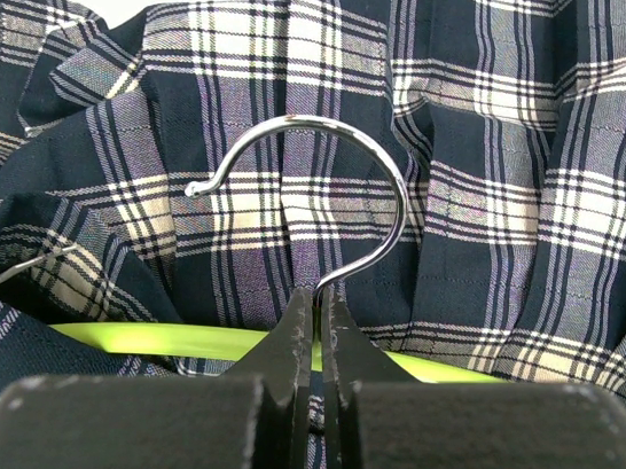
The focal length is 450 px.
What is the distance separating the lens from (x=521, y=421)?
3.3cm

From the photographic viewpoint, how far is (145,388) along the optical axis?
0.118ft

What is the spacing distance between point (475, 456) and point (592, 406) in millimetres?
11

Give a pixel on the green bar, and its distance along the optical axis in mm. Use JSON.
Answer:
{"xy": [126, 339], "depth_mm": 142}

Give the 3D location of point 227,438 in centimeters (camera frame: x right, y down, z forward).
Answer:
(-0.6, 1.5, 3.3)

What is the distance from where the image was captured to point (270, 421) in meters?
0.042

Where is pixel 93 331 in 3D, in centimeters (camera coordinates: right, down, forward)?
(-6.9, 3.1, 14.3)

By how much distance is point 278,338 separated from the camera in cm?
10.1

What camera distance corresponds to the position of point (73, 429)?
3.4 cm

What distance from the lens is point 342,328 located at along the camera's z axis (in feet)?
0.353

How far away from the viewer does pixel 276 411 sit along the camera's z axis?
4.5 cm

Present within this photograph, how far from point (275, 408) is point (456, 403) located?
0.018 metres

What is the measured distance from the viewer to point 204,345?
14.1 centimetres
